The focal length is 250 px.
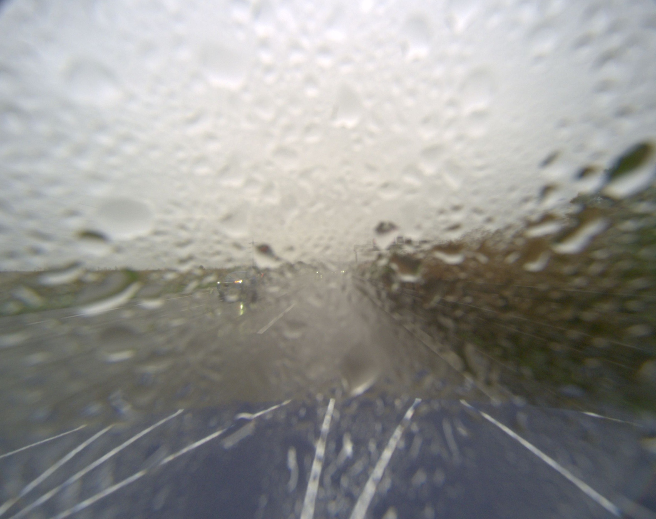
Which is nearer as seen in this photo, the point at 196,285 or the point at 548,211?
the point at 548,211

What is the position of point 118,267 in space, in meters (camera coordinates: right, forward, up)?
(-25.19, 30.93, -1.05)

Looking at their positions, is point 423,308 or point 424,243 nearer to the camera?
point 423,308

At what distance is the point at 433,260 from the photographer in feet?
31.5

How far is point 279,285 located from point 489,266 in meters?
23.5

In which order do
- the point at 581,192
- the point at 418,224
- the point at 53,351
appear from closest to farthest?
the point at 53,351, the point at 581,192, the point at 418,224

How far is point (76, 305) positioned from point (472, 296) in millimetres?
19130

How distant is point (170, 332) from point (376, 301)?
900 centimetres

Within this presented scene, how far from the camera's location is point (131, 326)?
8.43 meters

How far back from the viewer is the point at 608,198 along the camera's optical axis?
81.9 feet

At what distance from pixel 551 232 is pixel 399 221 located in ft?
189

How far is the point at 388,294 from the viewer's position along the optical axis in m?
13.8

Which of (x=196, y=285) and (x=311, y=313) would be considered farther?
(x=196, y=285)

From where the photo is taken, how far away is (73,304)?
45.9 ft

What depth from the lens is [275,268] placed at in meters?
74.1

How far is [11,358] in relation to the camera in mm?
5377

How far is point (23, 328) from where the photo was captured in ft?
28.0

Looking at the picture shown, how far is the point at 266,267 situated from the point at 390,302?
193ft

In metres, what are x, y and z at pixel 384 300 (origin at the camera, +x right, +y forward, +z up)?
(2.72, 11.95, -1.98)

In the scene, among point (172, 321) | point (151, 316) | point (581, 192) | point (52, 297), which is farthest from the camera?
point (581, 192)

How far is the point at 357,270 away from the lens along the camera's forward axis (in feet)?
113

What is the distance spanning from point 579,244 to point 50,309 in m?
20.0

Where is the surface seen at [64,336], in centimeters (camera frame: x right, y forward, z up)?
(-745, 722, -219)
